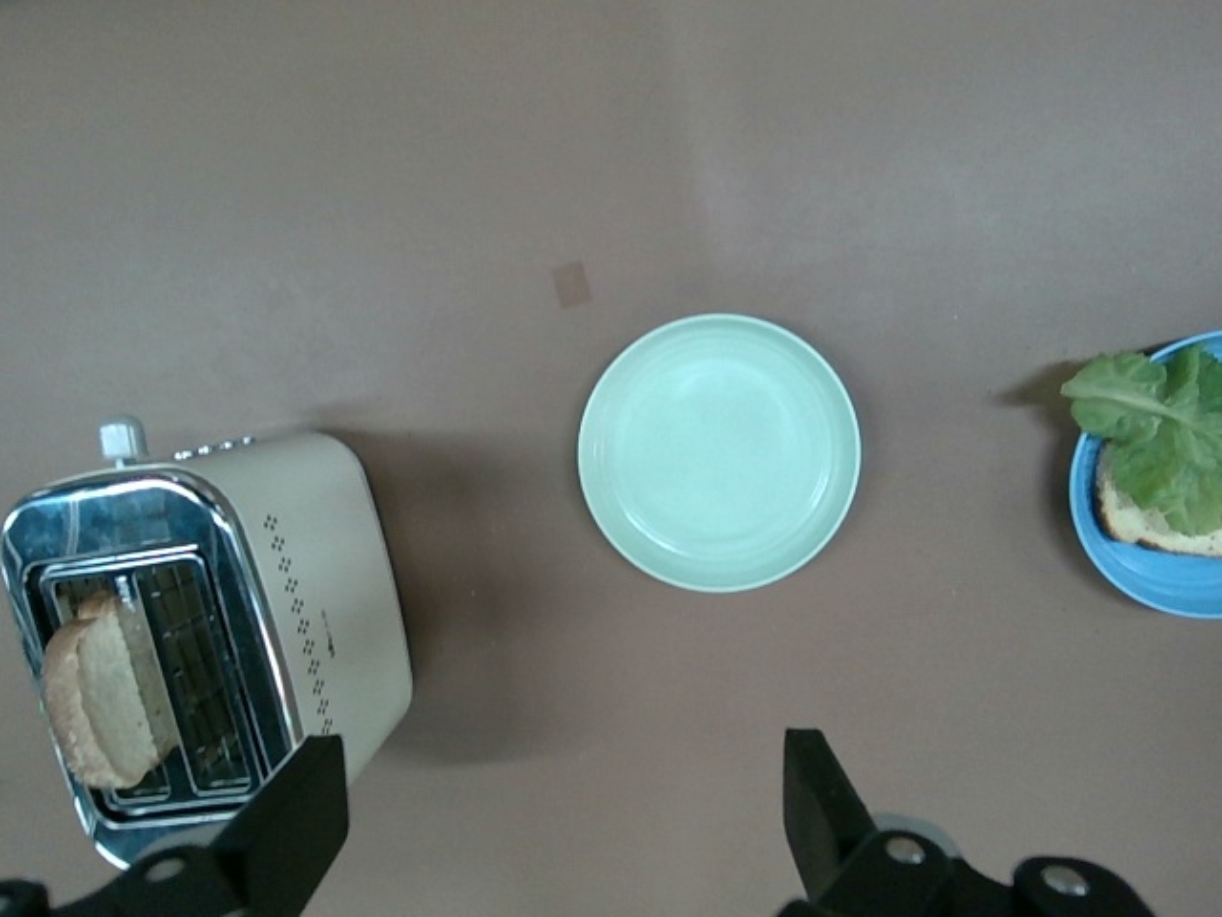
> True or false: the pale mint-green plate located at [718, 440] is not larger than the bread slice located at [104, 686] in real life?
false
> If a gripper carried one of them right in front of its camera, which would leave less of the scene visible, the bread slice located at [104, 686] or the pale mint-green plate located at [718, 440]?
the pale mint-green plate
